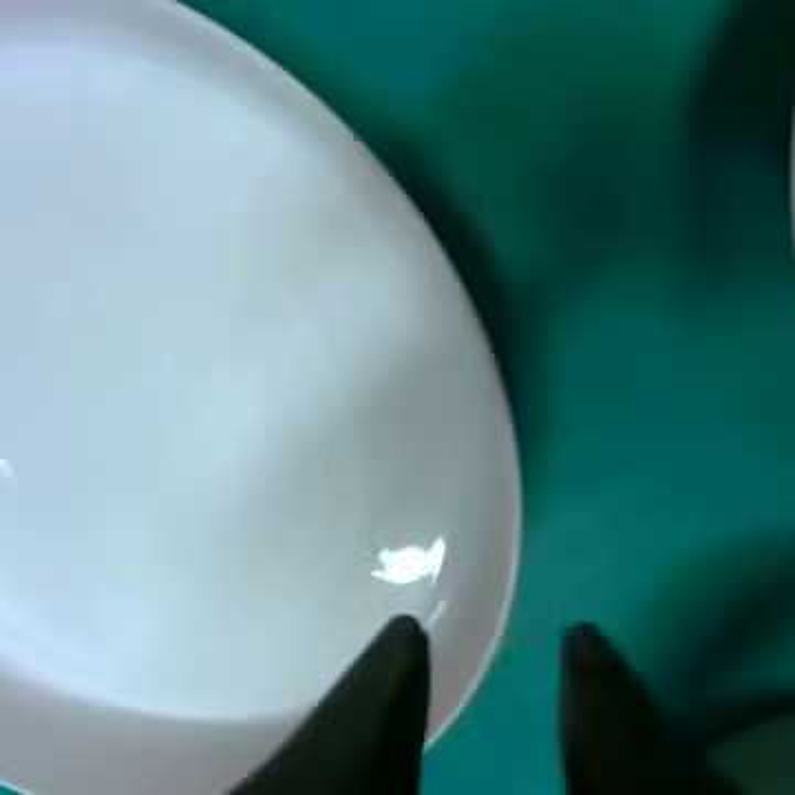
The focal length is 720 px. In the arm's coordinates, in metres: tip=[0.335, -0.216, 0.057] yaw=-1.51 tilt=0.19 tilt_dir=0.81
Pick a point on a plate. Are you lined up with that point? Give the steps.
Plate: pixel (122, 376)
Going straight down, the gripper lands at: (527, 482)
Offset right in the image ≈ -0.090 m
Offset up in the image ≈ 0.017 m
Image right, in the arm's axes = (cos(yaw), sin(yaw)) = (cos(-1.51), sin(-1.51)) = (0.061, -0.998)
Image up, in the arm's axes = (-sin(yaw), cos(yaw)) = (0.998, 0.061)
Move = offset right · image right + offset up · image up = -0.090 · (0.061, -0.998) + 0.017 · (0.998, 0.061) = (0.011, 0.091) m
Goal = tip + move = (0.335, -0.216) + (0.011, 0.091) = (0.346, -0.125) m
Distance to move = √(0.011² + 0.091²) = 0.092 m
Lined up (within 0.02 m)? 0.092 ≥ 0.02, so no
